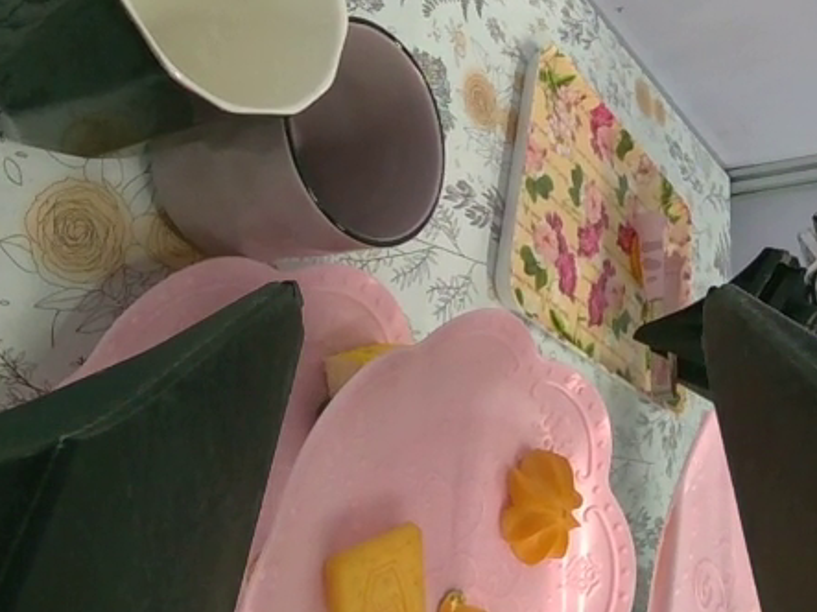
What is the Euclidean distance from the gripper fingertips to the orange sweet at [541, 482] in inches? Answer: 7.1 inches
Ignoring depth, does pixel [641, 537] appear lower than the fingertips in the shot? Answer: yes
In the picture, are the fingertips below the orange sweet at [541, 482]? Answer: no
